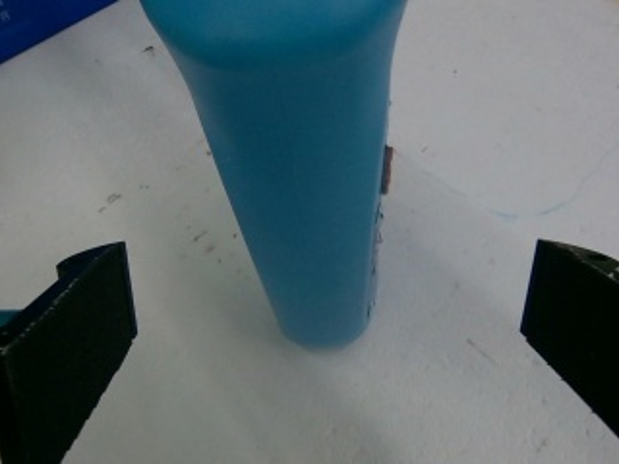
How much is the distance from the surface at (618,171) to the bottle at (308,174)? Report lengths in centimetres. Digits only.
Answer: 21.8
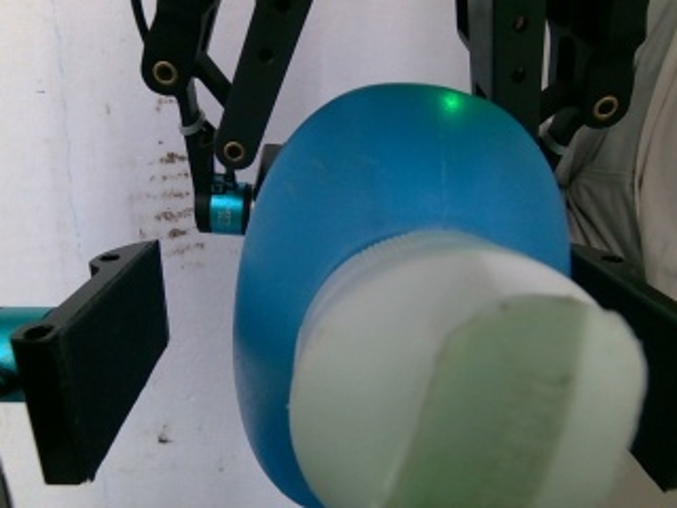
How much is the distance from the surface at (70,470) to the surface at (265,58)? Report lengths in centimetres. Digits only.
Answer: 8.6
